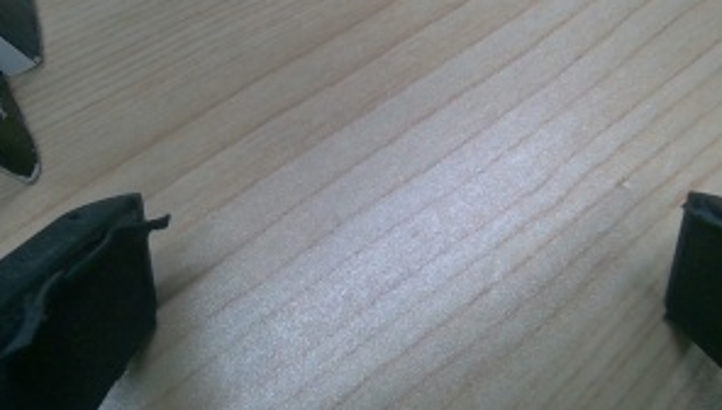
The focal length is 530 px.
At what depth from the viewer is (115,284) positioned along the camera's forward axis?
0.073m

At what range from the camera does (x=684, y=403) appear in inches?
3.66

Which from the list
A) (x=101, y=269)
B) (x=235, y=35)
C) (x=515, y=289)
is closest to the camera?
(x=101, y=269)

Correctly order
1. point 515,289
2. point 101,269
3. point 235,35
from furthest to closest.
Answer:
point 235,35 → point 515,289 → point 101,269

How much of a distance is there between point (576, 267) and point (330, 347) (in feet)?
0.162

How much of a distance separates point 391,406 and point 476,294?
0.026 meters

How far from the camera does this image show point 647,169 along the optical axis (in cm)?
11.1

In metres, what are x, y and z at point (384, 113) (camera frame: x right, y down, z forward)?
(0.005, -0.020, 0.116)

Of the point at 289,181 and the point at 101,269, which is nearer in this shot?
the point at 101,269

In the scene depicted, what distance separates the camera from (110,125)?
0.114 m

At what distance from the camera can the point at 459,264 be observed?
0.103 m

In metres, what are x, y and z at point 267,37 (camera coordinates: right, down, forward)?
(-0.022, -0.040, 0.124)

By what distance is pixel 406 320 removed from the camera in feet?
0.322

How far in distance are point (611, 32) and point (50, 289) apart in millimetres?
126

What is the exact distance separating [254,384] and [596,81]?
9.7 centimetres

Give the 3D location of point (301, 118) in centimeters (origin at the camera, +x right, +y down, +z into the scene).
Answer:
(-1.3, -1.9, 11.5)

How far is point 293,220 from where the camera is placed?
0.347 ft

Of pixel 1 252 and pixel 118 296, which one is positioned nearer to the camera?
pixel 118 296

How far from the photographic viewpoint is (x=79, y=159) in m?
0.111

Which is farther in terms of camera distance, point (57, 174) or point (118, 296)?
point (57, 174)

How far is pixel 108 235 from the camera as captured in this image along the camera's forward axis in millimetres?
72

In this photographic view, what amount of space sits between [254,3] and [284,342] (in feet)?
0.268
